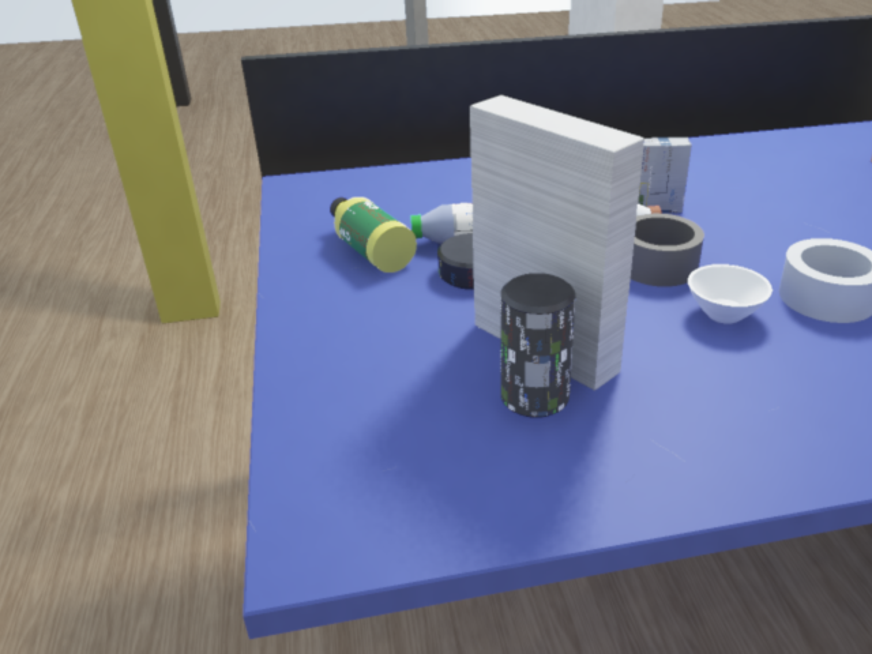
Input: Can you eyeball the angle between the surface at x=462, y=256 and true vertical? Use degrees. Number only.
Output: 88
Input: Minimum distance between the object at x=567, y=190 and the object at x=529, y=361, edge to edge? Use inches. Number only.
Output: 0.6
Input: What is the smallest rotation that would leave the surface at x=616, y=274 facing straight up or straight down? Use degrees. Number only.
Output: 90
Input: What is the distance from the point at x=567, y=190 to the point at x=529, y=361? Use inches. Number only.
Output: 6.0
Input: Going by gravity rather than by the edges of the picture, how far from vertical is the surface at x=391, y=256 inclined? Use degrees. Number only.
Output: 0
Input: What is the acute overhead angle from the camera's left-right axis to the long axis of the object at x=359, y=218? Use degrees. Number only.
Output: 58
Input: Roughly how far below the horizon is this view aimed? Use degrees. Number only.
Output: 34
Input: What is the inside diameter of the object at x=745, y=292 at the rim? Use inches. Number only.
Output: 3.2
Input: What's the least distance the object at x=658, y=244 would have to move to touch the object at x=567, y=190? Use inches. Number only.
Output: 6.2
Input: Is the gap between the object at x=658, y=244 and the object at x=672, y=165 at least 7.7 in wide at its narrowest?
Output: No.
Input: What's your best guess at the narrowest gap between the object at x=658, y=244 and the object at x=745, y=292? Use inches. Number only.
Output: 1.2
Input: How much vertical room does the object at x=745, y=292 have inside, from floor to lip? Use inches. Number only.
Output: 1.3
